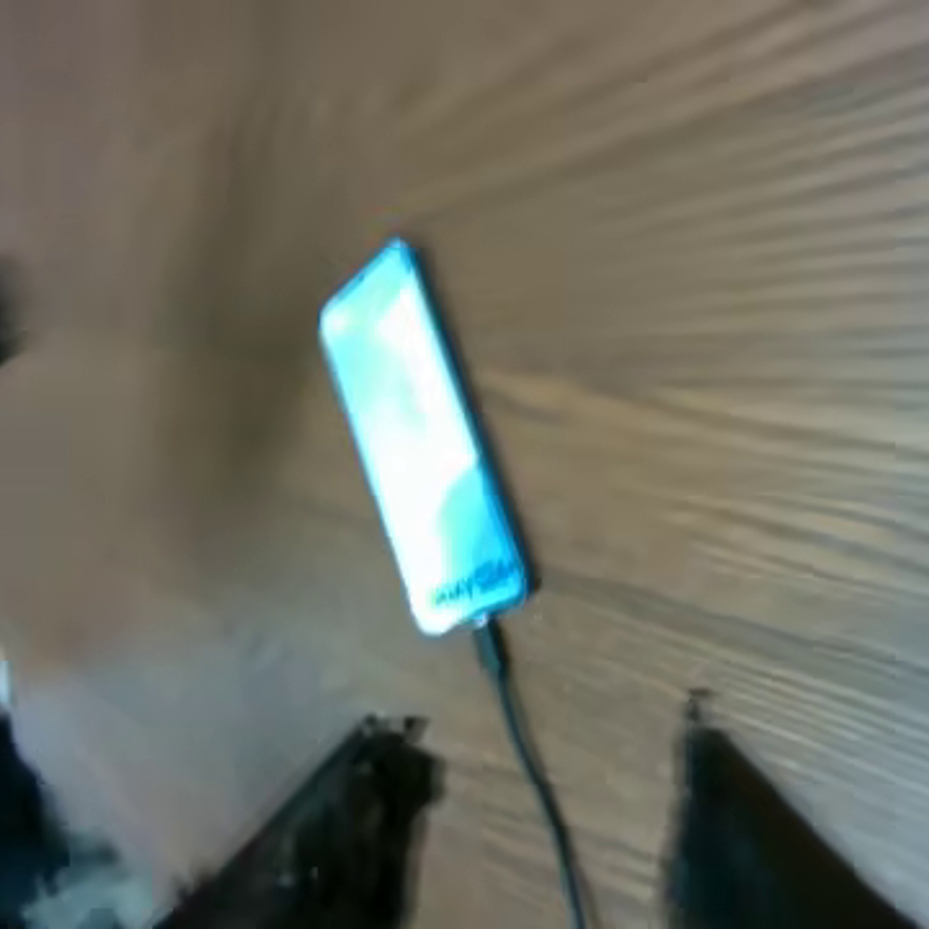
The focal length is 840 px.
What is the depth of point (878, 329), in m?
0.23
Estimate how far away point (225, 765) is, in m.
0.53
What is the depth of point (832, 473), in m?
0.25
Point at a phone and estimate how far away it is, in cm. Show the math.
Location: (447, 525)
Edge pixels: (361, 271), (478, 618)
Size in the image = √((478 - 361)² + (618 - 271)²) = 366 px
Physical size ≈ 15.7 cm
Depth = focal length × physical size / size in the image = 840 × 15.7 / 366 = 36.0 cm
